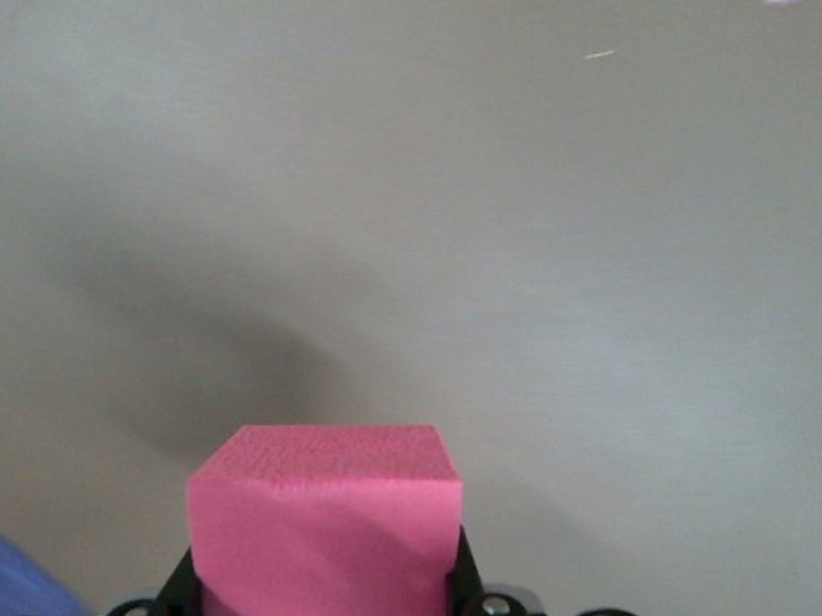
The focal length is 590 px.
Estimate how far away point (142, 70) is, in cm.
27.8
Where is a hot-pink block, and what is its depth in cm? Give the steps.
Position in the image: (325, 525)
Edge pixels: (194, 561), (453, 561)
Size in the image = 453 − 194 = 259 px
Physical size ≈ 5.7 cm
Distance from the camera = focal length × physical size ÷ size in the image = 590 × 5.7 ÷ 259 = 13.0 cm
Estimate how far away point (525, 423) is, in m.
0.279
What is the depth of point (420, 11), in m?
0.270
